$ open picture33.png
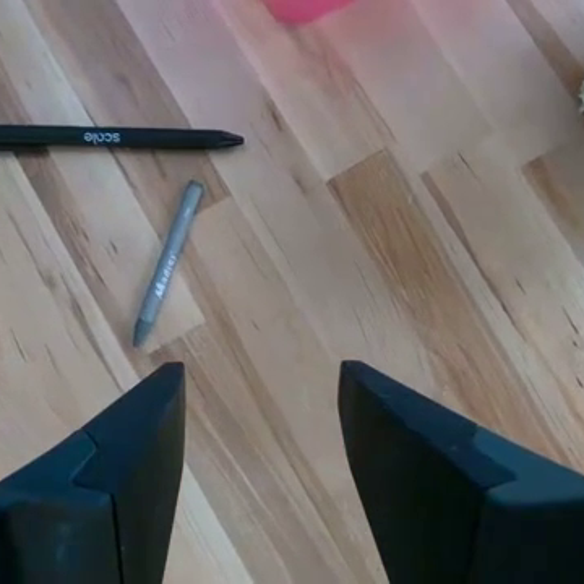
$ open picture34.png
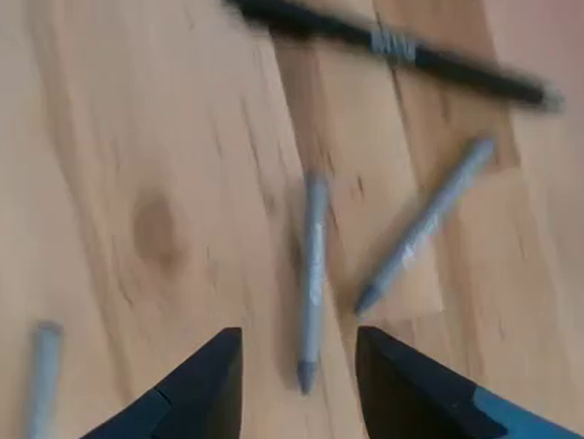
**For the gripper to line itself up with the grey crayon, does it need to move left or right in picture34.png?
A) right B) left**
A

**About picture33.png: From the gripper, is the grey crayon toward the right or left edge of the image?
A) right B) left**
B

